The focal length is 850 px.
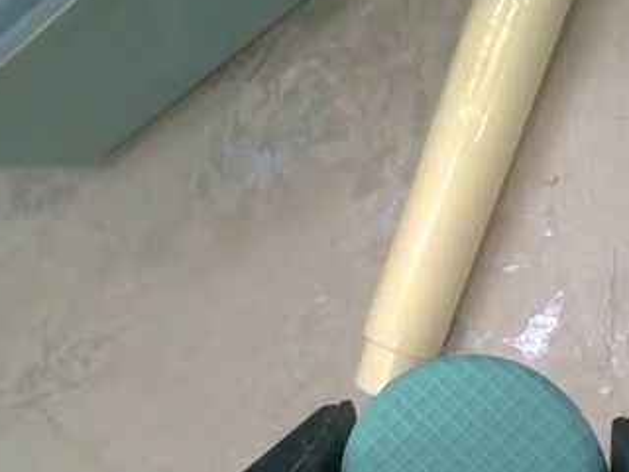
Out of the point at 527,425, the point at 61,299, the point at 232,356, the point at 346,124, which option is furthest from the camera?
the point at 61,299

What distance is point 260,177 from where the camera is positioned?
0.39 meters

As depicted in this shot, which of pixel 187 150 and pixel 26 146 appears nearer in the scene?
pixel 26 146

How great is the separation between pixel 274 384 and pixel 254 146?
4.13 inches

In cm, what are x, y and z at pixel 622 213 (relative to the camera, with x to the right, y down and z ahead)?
(11.6, -0.9, 30.8)

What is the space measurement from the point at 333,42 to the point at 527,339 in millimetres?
152

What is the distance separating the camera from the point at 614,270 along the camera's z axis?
30.9 centimetres

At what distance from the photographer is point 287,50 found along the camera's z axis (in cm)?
38.8

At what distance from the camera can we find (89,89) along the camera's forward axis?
0.36 meters

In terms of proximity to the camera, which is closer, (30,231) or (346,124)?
(346,124)

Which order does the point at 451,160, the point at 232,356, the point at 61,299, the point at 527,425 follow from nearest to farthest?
the point at 527,425, the point at 451,160, the point at 232,356, the point at 61,299

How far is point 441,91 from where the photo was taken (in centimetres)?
35.0

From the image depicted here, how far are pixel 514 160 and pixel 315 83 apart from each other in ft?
0.32

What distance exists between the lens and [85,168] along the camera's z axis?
1.454ft

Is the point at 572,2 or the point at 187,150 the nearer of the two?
the point at 572,2

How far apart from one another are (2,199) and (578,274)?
0.29 metres

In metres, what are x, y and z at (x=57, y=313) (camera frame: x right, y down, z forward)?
(-0.119, 0.038, 0.449)

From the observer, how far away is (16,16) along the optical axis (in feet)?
1.00

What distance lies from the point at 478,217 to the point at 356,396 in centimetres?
9.8

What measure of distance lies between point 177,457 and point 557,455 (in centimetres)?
31.6

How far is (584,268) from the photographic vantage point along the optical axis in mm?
314

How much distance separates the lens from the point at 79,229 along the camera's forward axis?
443 millimetres

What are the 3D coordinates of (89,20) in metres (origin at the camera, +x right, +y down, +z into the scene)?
(-0.072, -0.071, 0.314)
